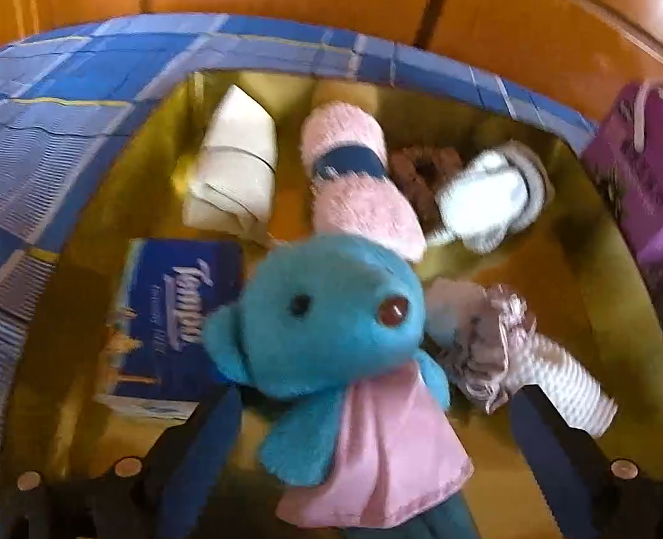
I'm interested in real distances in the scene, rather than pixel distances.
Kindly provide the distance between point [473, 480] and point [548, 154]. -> 23.6 cm
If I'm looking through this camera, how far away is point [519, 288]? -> 21.5 cm
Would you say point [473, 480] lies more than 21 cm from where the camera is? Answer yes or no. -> No
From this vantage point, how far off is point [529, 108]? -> 37.6 cm
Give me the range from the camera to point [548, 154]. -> 25.3 cm
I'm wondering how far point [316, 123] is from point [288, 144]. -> 3.9 cm
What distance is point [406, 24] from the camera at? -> 40.8 cm
